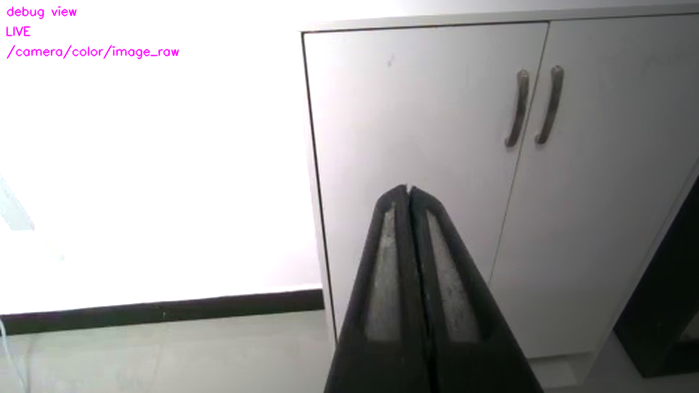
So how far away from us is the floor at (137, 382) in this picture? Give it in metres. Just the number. 0.835
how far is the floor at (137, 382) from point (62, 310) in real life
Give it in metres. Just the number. 0.211
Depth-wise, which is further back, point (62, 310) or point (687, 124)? point (62, 310)
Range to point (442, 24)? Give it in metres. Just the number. 0.370
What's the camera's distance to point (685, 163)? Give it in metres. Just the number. 0.480
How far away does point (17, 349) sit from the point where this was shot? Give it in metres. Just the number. 0.899
